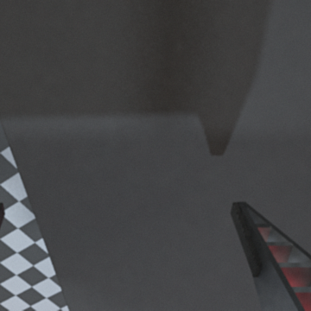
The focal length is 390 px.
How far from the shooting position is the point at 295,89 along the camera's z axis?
13.0 cm

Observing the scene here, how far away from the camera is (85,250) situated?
161 mm

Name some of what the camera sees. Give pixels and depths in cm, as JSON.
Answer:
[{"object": "box", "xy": [196, 139], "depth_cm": 13.7}]

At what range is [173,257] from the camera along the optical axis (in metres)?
0.17

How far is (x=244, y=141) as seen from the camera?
0.456ft

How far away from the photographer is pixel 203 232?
162mm

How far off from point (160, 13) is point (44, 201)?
0.263ft

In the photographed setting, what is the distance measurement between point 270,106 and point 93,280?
105 millimetres

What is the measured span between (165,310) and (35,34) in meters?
0.14

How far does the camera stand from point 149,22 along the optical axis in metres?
0.11

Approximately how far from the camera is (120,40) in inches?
4.52

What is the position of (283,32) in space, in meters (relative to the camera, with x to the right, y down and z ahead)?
(0.038, -0.037, 0.119)

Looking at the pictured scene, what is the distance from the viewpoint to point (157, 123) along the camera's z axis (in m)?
0.13

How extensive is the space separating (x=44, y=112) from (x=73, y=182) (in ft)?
0.10

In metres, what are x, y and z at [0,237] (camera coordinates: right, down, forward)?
(-0.090, 0.048, 0.218)

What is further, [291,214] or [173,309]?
[173,309]
